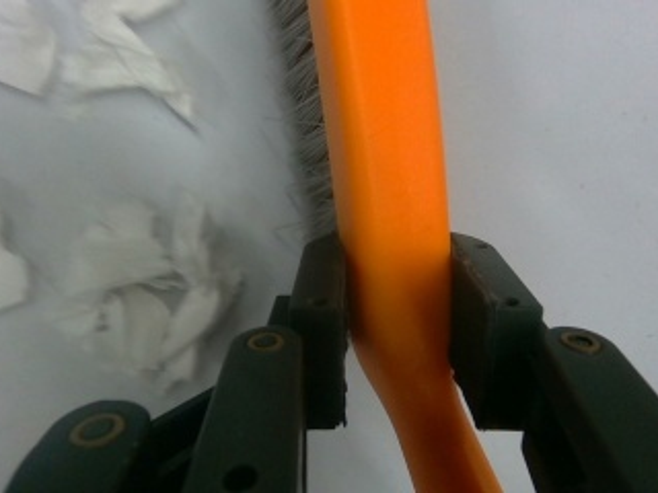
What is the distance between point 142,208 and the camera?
6.06 inches

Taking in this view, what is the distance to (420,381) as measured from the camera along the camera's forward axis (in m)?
0.093

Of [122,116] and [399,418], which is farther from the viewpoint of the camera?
[122,116]

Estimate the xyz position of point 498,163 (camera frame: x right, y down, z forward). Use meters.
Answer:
(0.065, -0.032, 0.166)

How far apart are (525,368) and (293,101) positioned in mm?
119

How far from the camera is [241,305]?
15.9 cm

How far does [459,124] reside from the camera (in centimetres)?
16.3

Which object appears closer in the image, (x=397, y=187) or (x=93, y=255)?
(x=397, y=187)

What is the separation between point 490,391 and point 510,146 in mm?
118

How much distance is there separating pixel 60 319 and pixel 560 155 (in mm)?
189

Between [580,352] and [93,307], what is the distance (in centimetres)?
14.6

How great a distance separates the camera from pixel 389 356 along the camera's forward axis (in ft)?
0.307

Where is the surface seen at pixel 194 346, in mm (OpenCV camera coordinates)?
(-47, 35, 158)

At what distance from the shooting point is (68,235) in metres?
0.152

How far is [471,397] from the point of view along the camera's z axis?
0.081 meters

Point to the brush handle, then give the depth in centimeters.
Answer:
(389, 175), 8.8 centimeters

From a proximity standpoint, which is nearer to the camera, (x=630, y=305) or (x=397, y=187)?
(x=397, y=187)

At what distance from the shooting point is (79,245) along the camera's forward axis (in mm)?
152
